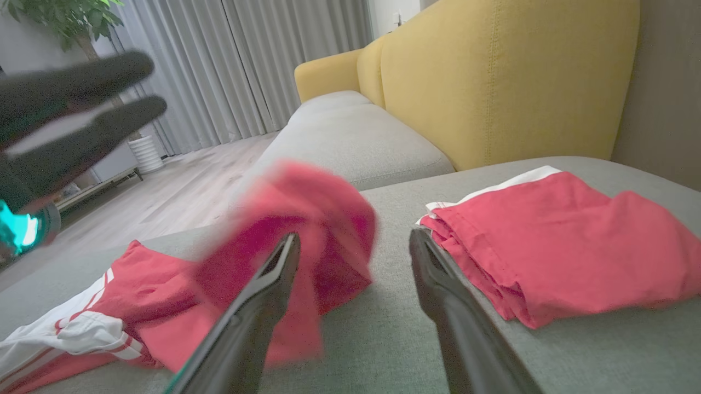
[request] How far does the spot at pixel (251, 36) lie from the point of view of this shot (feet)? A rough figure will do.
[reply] About 10 feet.
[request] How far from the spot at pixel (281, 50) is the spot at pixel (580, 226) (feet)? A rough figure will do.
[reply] I'd say 12 feet.
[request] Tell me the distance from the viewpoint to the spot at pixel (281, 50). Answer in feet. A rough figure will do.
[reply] 11 feet.
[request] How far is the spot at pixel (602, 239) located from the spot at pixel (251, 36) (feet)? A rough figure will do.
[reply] Best guess: 13 feet.
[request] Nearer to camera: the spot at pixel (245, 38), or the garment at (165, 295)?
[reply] The garment at (165, 295) is nearer.
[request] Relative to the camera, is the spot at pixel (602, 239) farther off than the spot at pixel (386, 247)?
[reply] nope
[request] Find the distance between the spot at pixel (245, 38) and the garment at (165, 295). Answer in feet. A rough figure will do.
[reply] Looks like 12 feet.
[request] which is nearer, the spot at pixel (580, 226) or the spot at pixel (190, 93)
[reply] The spot at pixel (580, 226) is nearer the lens.
